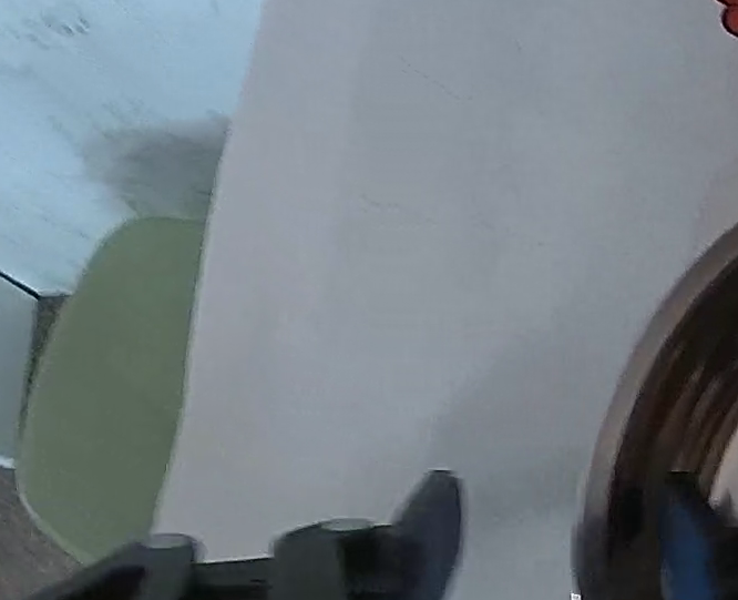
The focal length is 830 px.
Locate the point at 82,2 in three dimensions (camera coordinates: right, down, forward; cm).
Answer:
(-17.6, -17.0, 44.9)

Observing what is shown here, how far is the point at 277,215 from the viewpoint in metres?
0.22

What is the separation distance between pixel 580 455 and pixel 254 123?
5.07 inches

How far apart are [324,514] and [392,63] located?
0.401 feet

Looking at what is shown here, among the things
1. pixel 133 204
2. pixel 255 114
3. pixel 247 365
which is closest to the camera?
pixel 247 365

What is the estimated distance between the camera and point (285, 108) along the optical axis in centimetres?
23.2

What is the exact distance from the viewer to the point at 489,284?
19.9cm

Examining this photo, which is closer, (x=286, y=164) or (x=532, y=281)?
(x=532, y=281)

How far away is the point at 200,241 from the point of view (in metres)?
0.54

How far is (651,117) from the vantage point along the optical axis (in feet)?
0.66

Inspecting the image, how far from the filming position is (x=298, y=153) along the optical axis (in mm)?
226

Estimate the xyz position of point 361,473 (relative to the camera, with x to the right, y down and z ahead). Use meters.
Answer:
(-0.002, 0.040, 0.192)

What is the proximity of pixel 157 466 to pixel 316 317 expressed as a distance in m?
0.33

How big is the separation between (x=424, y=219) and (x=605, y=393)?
0.06 metres

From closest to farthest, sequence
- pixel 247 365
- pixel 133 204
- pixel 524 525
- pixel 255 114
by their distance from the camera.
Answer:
pixel 524 525
pixel 247 365
pixel 255 114
pixel 133 204

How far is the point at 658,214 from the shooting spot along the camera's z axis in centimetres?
19.3

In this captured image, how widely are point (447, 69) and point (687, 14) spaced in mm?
69

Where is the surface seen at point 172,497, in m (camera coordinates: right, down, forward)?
(-0.051, 0.048, 0.200)

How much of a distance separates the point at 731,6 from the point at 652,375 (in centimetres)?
12.0

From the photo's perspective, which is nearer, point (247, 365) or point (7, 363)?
point (247, 365)

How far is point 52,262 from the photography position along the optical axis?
895mm

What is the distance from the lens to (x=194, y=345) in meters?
0.22

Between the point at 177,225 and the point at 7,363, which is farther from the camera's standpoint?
the point at 7,363
